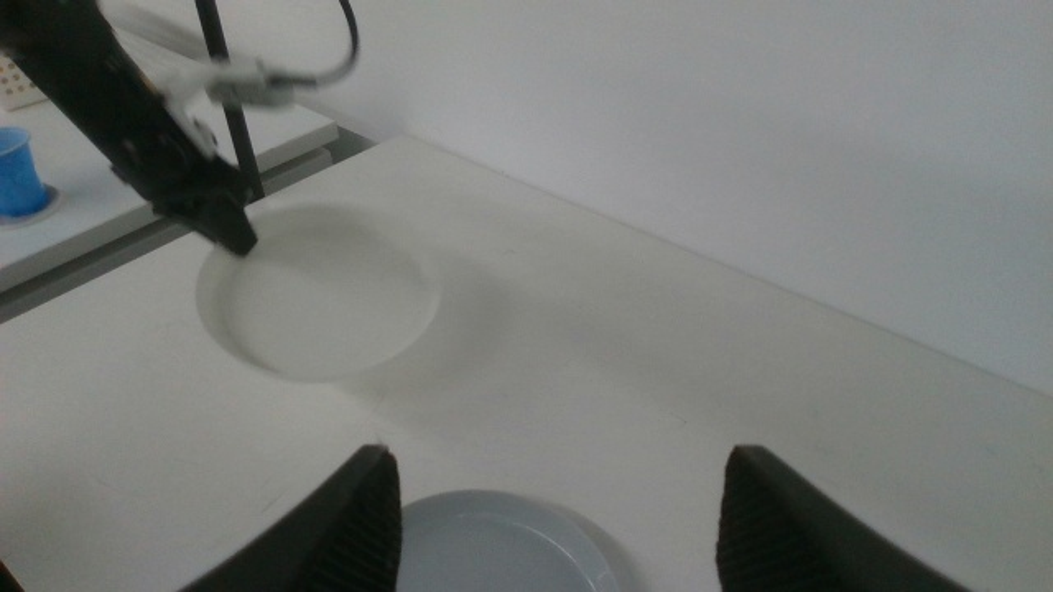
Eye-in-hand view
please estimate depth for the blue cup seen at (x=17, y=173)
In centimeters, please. It's 79.4 cm away.
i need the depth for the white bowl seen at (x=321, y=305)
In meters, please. Depth: 0.641 m.
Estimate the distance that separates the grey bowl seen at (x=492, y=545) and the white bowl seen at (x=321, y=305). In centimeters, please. My estimate is 26.4 cm.
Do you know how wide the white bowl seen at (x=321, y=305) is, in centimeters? I'd estimate 17.1 cm.
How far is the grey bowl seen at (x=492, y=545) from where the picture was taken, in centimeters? About 49.5 cm.
